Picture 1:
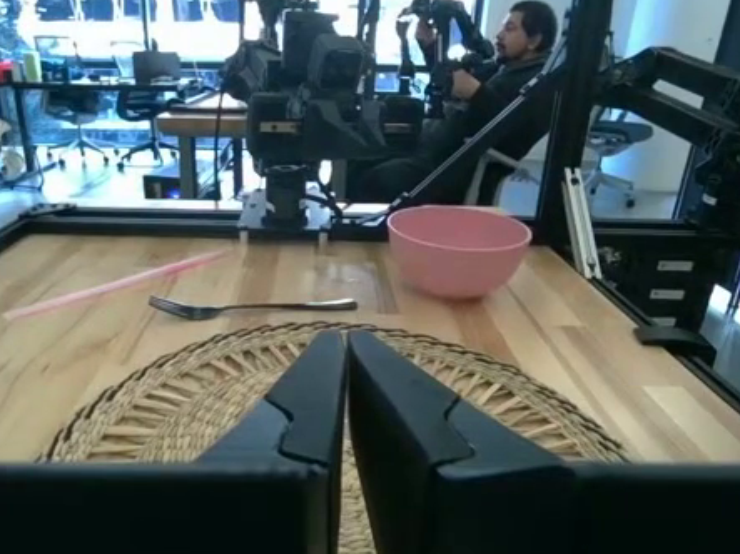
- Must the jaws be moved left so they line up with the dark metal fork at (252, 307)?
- yes
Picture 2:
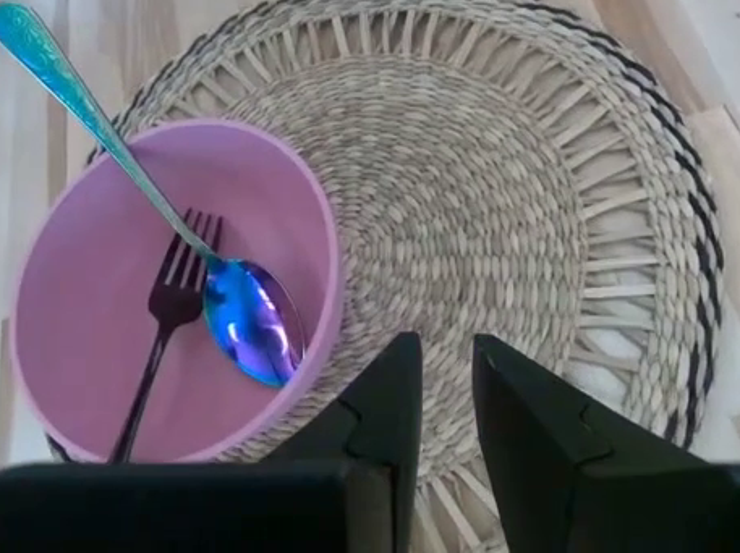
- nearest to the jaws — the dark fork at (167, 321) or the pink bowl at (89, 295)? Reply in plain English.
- It's the dark fork that's closer.
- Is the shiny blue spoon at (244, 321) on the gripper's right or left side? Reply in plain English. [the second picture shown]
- Easy: left.
